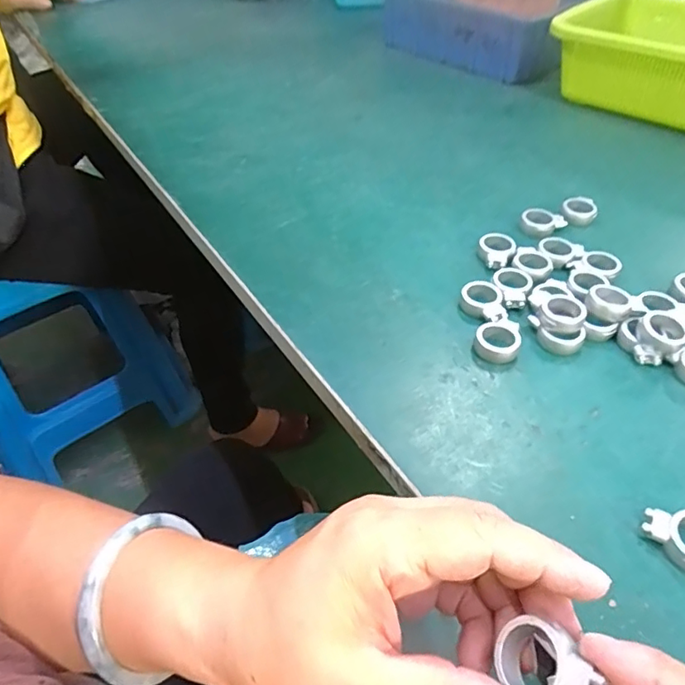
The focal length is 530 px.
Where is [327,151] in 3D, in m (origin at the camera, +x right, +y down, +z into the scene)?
(-0.015, -0.184, 0.508)

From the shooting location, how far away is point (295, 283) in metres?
0.363

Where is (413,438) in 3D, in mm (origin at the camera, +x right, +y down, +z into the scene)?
(36, 49, 268)

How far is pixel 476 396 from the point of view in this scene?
290mm

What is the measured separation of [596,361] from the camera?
0.308 meters

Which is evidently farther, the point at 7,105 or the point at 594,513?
the point at 7,105

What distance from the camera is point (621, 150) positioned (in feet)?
1.660

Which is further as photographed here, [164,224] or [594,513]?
[164,224]

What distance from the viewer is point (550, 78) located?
0.625 m

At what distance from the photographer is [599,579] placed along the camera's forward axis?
16.2 centimetres

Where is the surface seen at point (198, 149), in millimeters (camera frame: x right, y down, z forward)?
(-138, -185, 505)

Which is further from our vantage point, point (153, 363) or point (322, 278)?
point (153, 363)

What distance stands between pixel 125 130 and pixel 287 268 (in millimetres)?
295

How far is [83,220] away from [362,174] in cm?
42.9

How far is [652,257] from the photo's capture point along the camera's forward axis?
385mm

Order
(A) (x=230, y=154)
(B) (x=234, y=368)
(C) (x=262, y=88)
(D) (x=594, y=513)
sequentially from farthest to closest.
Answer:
(B) (x=234, y=368) > (C) (x=262, y=88) > (A) (x=230, y=154) > (D) (x=594, y=513)

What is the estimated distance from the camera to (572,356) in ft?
1.019

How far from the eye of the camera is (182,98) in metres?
0.569

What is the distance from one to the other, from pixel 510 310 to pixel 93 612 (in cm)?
27.2

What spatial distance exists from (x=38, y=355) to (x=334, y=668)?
50.73 inches

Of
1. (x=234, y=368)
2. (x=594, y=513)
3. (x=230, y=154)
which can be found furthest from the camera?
(x=234, y=368)

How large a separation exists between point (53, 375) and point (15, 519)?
44.83 inches

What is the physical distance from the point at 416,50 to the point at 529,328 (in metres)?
0.522
